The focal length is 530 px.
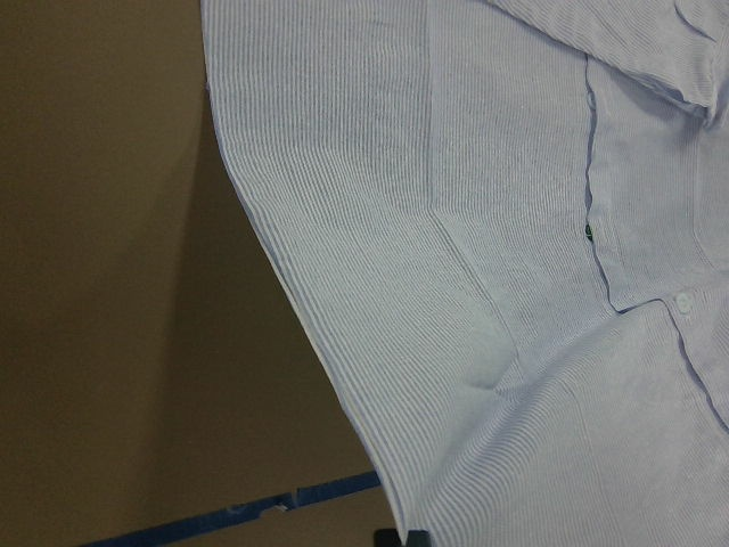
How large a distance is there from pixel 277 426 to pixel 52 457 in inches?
4.05

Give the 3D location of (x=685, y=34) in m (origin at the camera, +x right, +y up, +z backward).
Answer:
(0.259, 0.196, -0.426)

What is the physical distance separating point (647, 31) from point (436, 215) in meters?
0.245

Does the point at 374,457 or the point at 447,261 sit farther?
the point at 447,261

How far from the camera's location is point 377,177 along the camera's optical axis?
0.302m

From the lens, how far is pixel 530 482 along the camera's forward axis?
0.262 metres

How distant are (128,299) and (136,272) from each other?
0.013 meters

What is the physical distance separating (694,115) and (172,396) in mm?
451

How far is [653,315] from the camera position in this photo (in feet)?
1.358

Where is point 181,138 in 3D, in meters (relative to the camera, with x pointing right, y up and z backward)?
(-0.087, 0.066, -0.252)

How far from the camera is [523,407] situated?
301 millimetres

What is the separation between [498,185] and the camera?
34.2 centimetres

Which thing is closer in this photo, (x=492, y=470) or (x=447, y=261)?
(x=492, y=470)

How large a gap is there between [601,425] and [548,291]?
9.2cm

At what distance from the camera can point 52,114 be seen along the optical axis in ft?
0.744

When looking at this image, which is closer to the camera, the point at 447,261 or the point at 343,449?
the point at 343,449

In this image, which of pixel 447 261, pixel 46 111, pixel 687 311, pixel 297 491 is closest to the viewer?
pixel 46 111

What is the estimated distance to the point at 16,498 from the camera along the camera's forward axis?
0.227m

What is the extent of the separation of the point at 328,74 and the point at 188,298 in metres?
0.139

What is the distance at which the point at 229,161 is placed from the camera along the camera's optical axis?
262 mm

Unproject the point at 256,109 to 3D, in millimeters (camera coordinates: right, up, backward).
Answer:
(-55, 84, -268)

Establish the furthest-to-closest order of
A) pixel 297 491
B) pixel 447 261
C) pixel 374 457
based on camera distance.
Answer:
pixel 447 261 → pixel 297 491 → pixel 374 457

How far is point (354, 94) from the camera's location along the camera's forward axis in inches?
11.52
